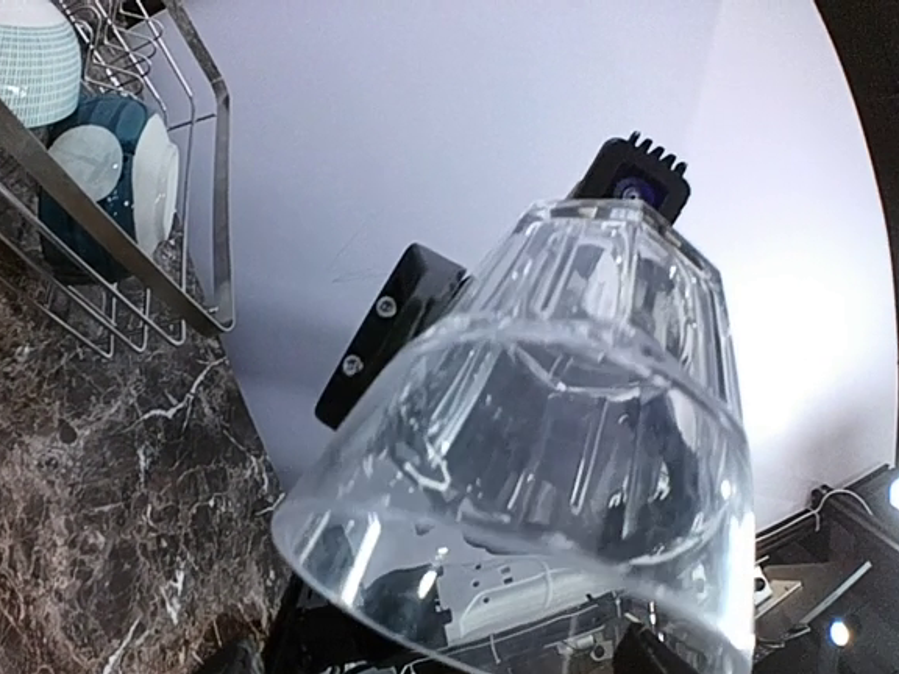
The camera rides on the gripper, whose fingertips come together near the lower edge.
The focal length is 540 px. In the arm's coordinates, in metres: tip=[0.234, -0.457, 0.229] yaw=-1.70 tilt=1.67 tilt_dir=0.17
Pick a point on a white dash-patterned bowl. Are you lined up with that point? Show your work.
White dash-patterned bowl: pixel (21, 42)
Spot straight below the gripper: left of the picture
Gap right in the picture ≈ -0.235 m, after correcting for the viewing angle (in raw pixels, the point is right of the landing spot)
Gap up in the picture ≈ 0.072 m
Picture right, in the arm's axes = (cos(yaw), sin(yaw)) = (cos(-1.70), sin(-1.70)) = (-0.129, -0.992)
Picture up, in the arm's axes = (-sin(yaw), cos(yaw)) = (0.992, -0.129)
Move = gap right × picture right + gap up × picture up = -0.235 × (-0.129, -0.992) + 0.072 × (0.992, -0.129) = (0.102, 0.224) m
New position = tip + move = (0.234, -0.457) + (0.102, 0.224) = (0.336, -0.233) m
Length of the move = √(0.102² + 0.224²) = 0.246 m
Lined up (within 0.02 m)? 0.246 ≥ 0.02, so no
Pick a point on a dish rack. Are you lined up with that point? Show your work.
Dish rack: pixel (172, 292)
Spot straight below the gripper: left of the picture
Gap right in the picture ≈ -0.123 m, after correcting for the viewing angle (in raw pixels, the point is right of the landing spot)
Gap up in the picture ≈ 0.170 m
Picture right, in the arm's axes = (cos(yaw), sin(yaw)) = (cos(-1.70), sin(-1.70)) = (-0.129, -0.992)
Picture up, in the arm's axes = (-sin(yaw), cos(yaw)) = (0.992, -0.129)
Move = gap right × picture right + gap up × picture up = -0.123 × (-0.129, -0.992) + 0.170 × (0.992, -0.129) = (0.185, 0.100) m
New position = tip + move = (0.234, -0.457) + (0.185, 0.100) = (0.419, -0.357) m
Length of the move = √(0.185² + 0.100²) = 0.210 m
Lined up (within 0.02 m)? 0.210 ≥ 0.02, so no
